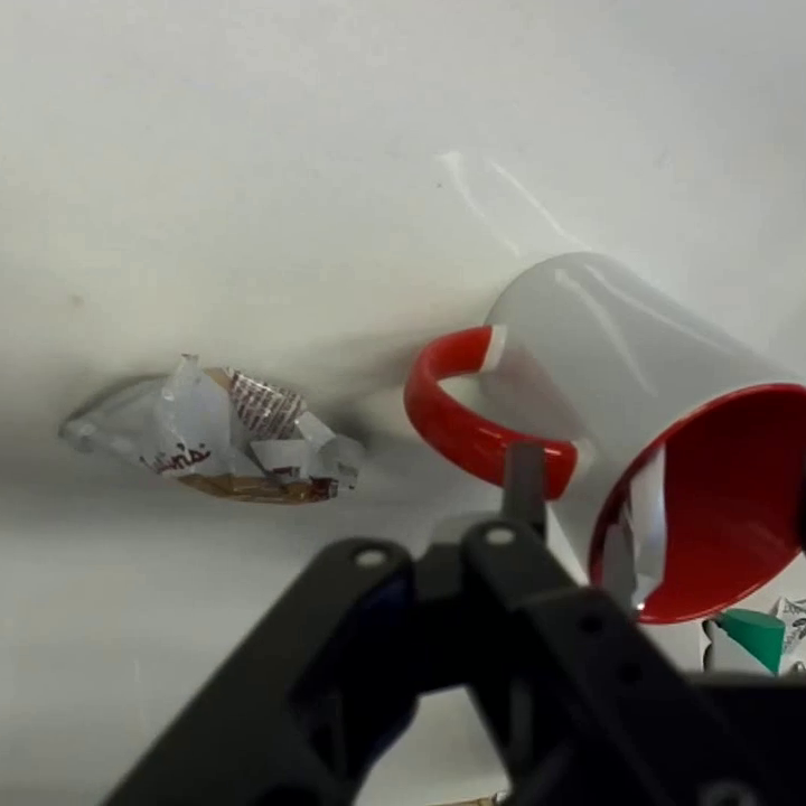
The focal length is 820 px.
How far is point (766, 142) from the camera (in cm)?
31.3
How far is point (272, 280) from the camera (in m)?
0.267
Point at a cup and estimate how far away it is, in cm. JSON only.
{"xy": [621, 382], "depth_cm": 23.6}
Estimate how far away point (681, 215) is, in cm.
31.5
